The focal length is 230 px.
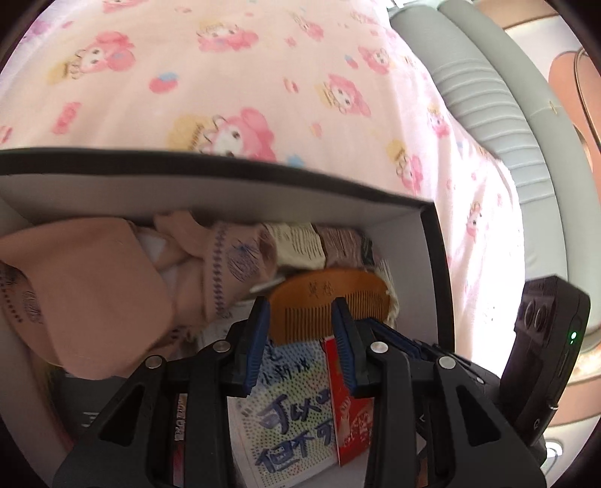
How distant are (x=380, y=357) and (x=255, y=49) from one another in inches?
13.39

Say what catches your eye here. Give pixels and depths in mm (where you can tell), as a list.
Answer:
- wooden comb (327, 297)
- grey headboard (488, 113)
- pink cartoon blanket (225, 75): 189 mm
- pink cloth (94, 293)
- red booklet (353, 413)
- dotted booklet (286, 413)

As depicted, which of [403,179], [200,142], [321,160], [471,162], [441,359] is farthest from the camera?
[471,162]

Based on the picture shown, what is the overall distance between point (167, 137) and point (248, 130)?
7.5cm

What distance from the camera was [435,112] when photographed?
0.385m

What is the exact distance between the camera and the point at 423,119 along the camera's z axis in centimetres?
36.2

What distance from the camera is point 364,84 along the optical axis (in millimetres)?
319

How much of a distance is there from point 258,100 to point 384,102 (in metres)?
0.250

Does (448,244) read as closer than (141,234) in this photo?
No

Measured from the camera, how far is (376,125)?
312mm

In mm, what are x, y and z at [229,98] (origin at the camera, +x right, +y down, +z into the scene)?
(-68, -146, 188)

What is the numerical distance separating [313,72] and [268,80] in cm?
9.2

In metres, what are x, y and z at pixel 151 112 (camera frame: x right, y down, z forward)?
(-0.124, -0.114, 0.144)

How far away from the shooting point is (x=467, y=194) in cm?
35.6

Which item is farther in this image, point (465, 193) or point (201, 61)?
point (465, 193)

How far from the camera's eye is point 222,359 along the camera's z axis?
7.4 centimetres

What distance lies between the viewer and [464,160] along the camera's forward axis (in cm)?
37.4

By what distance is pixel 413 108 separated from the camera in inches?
14.06
